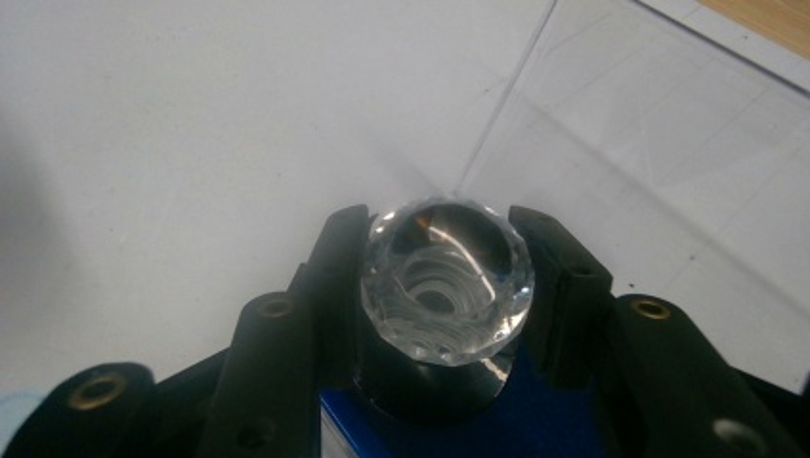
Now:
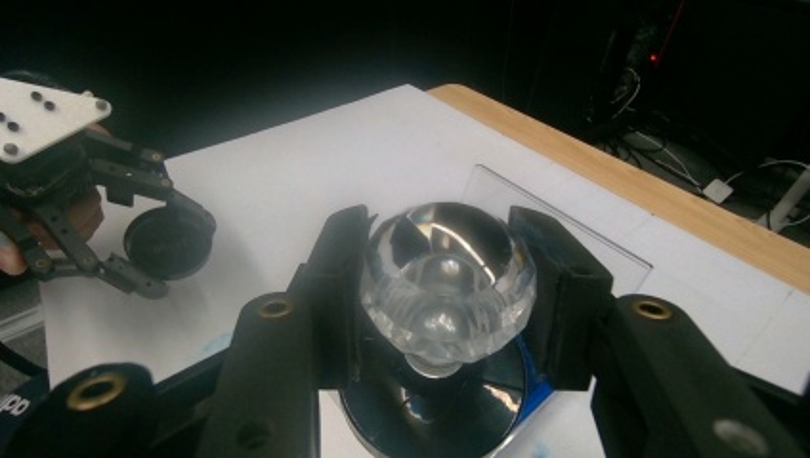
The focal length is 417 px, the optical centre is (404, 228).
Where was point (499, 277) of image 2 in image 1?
moved
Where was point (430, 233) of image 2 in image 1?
moved
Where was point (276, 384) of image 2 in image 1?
on the gripper
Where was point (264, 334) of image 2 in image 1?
on the gripper
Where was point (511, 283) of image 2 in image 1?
moved
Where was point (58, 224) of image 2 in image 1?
out of view
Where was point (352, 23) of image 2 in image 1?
out of view
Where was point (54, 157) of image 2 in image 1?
out of view
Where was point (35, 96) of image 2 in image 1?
out of view
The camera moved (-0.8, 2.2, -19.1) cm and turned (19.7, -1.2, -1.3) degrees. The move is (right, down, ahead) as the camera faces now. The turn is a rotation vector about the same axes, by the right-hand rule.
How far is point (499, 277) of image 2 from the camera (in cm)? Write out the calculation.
In image 1: it moved, so can't triangulate
Estimated depth: about 8.1 cm
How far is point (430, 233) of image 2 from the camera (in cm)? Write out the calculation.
In image 1: it moved, so can't triangulate
Estimated depth: about 8.6 cm
